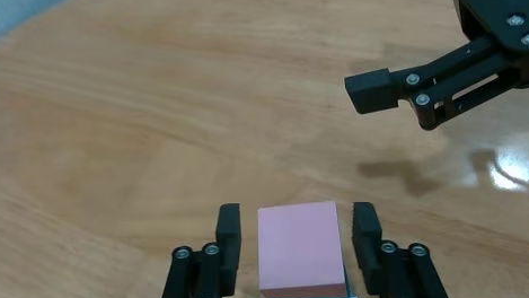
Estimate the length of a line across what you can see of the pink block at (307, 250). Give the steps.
Physical span ≈ 2.8 cm
Endpoints: (258, 253), (340, 249)
Span in the image = sqrt((340 - 258)^2 + (253 - 249)^2) = 82 px
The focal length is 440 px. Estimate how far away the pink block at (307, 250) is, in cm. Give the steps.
Depth = focal length * physical span / span in the image = 440 * 2.8 / 82 = 15.0 cm
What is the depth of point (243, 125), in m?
0.308
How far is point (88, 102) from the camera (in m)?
0.347
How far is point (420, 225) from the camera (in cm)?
24.5
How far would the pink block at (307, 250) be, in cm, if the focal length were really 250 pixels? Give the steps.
Depth = focal length * physical span / span in the image = 250 * 2.8 / 82 = 8.5 cm
